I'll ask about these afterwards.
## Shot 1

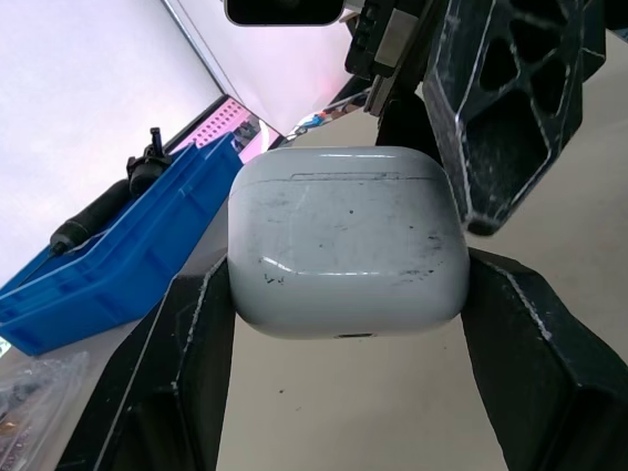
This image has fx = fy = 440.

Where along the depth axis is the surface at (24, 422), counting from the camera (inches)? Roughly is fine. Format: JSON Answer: {"result_in": 13}
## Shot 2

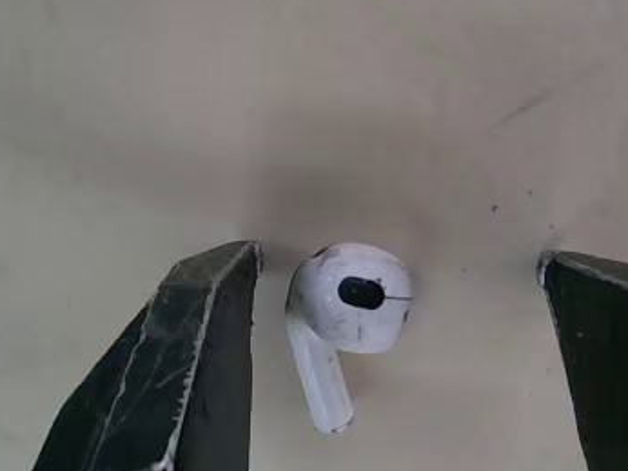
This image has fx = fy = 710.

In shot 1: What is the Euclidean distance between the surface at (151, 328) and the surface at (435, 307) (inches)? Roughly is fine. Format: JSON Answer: {"result_in": 2}
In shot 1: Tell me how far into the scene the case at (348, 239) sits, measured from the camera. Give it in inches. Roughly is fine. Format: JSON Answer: {"result_in": 3}
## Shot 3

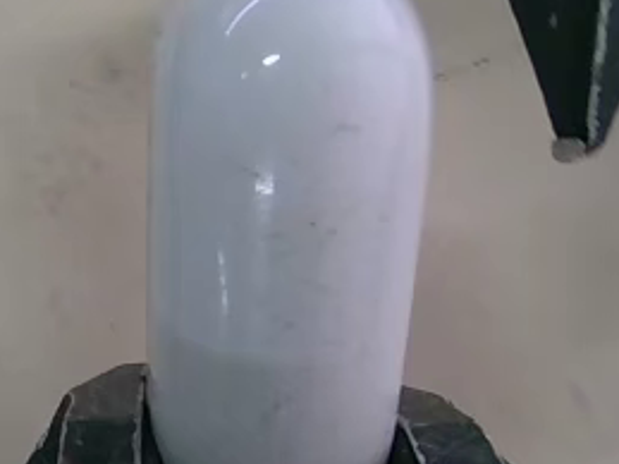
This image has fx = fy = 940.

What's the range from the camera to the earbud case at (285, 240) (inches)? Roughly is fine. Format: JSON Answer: {"result_in": 3}
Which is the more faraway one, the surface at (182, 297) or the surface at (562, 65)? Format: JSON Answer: {"result": "surface at (562, 65)"}
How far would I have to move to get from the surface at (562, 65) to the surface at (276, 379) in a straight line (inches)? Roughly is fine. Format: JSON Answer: {"result_in": 2}
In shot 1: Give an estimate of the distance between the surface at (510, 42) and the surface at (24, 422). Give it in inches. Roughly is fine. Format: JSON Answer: {"result_in": 16}
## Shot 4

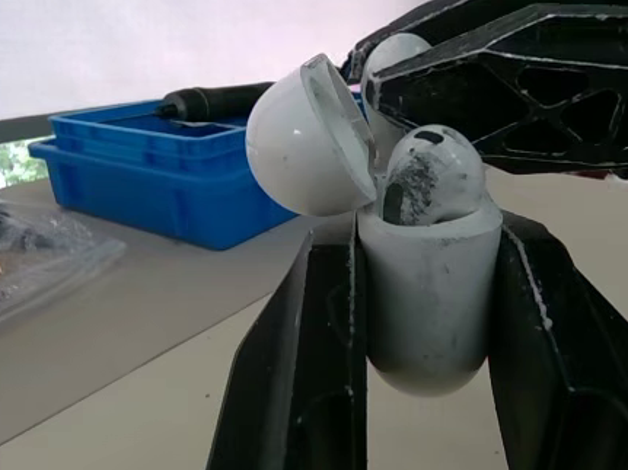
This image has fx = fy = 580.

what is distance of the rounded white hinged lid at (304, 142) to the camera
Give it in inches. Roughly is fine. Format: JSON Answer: {"result_in": 3}
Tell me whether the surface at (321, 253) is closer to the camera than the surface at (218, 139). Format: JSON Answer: {"result": true}
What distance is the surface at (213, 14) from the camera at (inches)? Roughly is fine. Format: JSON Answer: {"result_in": 36}
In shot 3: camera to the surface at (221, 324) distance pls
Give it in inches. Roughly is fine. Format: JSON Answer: {"result_in": 3}
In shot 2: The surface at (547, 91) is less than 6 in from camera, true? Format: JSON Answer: {"result": true}
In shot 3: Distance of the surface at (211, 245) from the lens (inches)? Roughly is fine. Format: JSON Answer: {"result_in": 3}
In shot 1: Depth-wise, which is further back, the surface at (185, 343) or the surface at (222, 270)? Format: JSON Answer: {"result": "surface at (222, 270)"}
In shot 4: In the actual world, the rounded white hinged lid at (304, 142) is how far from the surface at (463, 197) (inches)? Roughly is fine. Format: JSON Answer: {"result_in": 1}
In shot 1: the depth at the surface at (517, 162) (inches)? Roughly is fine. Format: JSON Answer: {"result_in": 3}
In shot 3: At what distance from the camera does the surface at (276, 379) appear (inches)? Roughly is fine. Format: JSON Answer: {"result_in": 3}
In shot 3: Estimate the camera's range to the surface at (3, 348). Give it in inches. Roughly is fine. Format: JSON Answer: {"result_in": 5}
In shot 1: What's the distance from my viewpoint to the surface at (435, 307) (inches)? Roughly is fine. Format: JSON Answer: {"result_in": 3}
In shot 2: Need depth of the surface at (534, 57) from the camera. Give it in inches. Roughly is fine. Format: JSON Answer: {"result_in": 3}
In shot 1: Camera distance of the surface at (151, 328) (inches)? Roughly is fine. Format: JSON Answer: {"result_in": 3}
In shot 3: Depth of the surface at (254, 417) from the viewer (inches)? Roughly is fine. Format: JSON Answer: {"result_in": 3}
